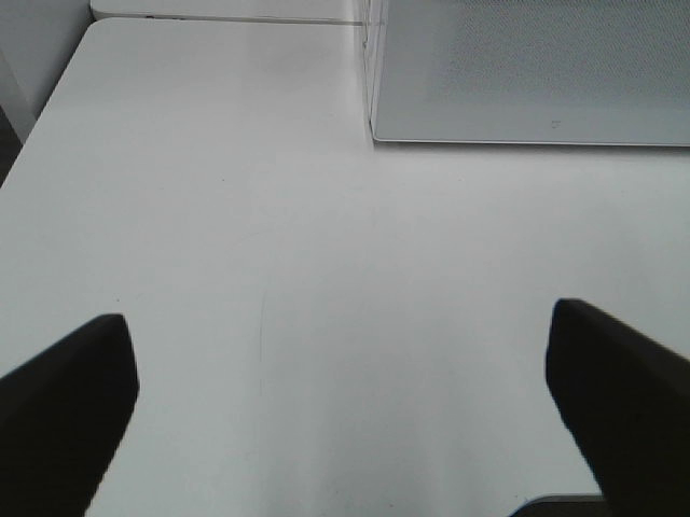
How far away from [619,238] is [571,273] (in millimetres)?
65

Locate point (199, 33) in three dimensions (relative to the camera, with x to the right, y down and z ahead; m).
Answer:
(-0.176, -0.248, 0.661)

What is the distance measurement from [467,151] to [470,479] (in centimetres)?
31.5

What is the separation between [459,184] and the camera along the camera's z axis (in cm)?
50.8

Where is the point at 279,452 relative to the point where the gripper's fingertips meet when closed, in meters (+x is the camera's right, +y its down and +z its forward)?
(-0.040, 0.108, 0.223)

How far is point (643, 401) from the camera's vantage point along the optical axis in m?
0.09

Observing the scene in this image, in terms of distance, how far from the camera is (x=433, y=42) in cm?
44.6

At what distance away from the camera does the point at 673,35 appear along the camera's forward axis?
0.44 meters

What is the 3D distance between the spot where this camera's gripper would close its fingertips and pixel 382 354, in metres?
0.28

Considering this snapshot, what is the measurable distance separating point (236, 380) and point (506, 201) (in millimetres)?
288

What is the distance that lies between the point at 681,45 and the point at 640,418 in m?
0.47

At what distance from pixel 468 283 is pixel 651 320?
0.14 m

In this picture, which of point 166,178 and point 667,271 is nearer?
point 667,271

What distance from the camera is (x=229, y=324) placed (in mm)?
402

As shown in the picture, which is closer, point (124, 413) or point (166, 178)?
point (124, 413)

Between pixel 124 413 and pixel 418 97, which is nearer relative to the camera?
pixel 124 413

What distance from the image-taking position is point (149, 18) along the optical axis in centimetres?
68.0

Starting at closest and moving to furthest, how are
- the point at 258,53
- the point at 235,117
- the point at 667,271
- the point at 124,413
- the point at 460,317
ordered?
the point at 124,413, the point at 460,317, the point at 667,271, the point at 235,117, the point at 258,53

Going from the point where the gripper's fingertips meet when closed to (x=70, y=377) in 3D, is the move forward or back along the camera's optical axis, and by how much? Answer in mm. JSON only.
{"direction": "back", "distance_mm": 28}

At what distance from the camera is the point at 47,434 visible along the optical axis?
86 mm

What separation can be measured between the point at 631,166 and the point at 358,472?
1.314 ft

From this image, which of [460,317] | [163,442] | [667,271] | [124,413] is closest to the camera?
[124,413]

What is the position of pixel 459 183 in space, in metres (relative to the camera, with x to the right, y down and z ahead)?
(0.112, -0.049, 0.508)

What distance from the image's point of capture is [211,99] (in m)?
0.58

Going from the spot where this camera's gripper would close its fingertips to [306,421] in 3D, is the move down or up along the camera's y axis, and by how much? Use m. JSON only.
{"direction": "down", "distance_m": 0.093}

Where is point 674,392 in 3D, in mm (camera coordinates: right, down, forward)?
(51, 24, 83)

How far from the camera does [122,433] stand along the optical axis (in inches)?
4.52
